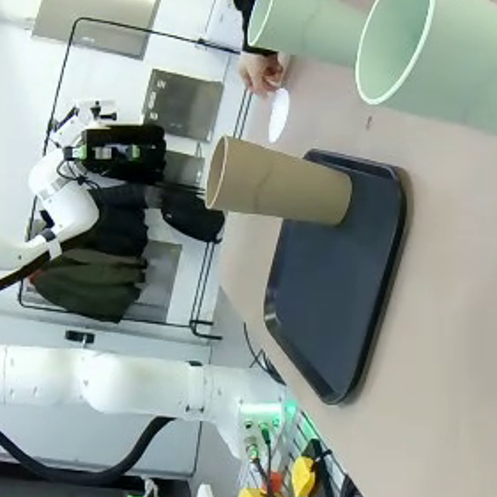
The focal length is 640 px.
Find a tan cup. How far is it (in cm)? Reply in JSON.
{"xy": [253, 179], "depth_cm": 68.5}
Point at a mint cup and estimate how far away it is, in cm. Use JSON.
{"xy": [446, 55], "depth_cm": 31.0}
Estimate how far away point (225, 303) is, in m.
4.59
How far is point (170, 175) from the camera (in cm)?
444.8
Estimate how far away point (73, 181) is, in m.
1.20
